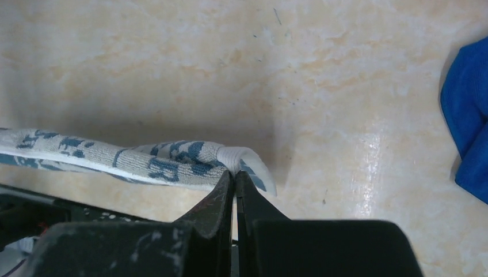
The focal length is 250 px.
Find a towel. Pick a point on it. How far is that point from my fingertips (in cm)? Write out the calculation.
Where the fingertips would meet: pixel (237, 174), depth: about 14.9 cm
Towel: pixel (465, 88), depth: about 27.5 cm
Forward = object depth - fingertip depth = 27.5 - 14.9 = 12.6 cm
Right of the fingertips: about 25.1 cm
Down from the fingertips: about -7.9 cm
Straight-line distance = sqrt(forward^2 + right^2 + down^2) = sqrt(12.6^2 + 25.1^2 + (-7.9)^2) = 29.2 cm
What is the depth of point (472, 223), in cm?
29.6
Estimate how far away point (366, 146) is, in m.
0.321
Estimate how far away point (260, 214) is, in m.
0.082
